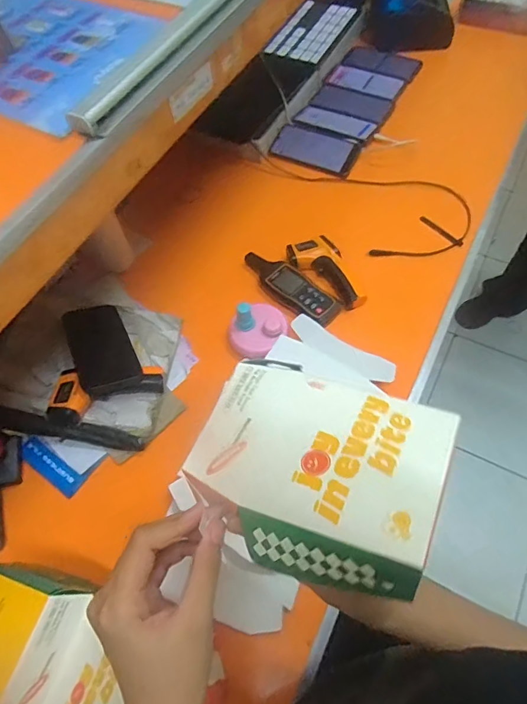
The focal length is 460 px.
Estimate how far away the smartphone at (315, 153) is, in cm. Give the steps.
Edge pixels: (276, 137), (355, 162)
Actual span across the line of sight ≈ 16.4 cm
Apparent span = √((355 - 276)² + (162 - 137)²) = 83 px
Depth = focal length × actual span / apparent span = 460 × 16.4 / 83 = 90.9 cm
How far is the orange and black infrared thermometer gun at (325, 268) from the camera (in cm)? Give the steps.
Edge pixels: (289, 244), (362, 304)
Actual span across the line of sight ≈ 15.6 cm
Apparent span = √((362 - 289)² + (304 - 244)²) = 94 px
Depth = focal length × actual span / apparent span = 460 × 15.6 / 94 = 76.3 cm
